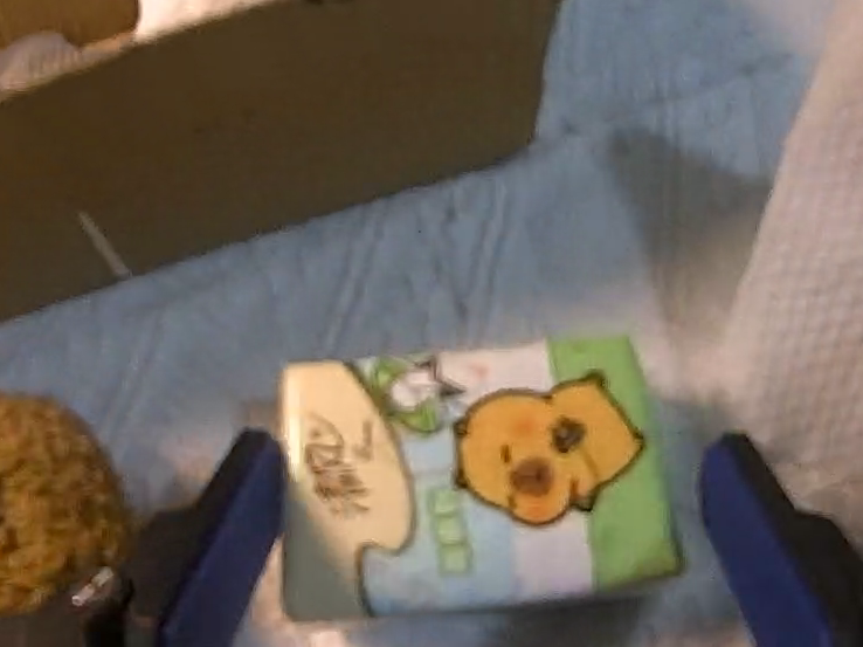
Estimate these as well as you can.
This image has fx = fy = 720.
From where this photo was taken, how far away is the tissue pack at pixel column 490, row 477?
It's about 109 mm away.
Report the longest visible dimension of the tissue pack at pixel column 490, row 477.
Maybe 60 mm.
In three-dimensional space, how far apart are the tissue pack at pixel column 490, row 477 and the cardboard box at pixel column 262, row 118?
83 mm
